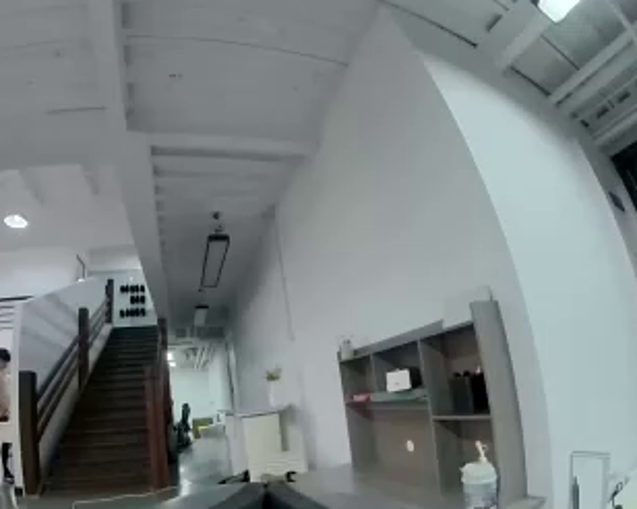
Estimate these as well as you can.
Operator: Find the depth of the point at [85, 447]. Measure in meters.
Robot: roughly 2.61m
Operator: How far back from the lens is the point at [336, 96]? Measure in meters.
Robot: roughly 1.98m
Operator: Check whether the distance from the camera to the point at [327, 278] exceeds 4m. Write 1 for yes and 0 for no.
Robot: 0
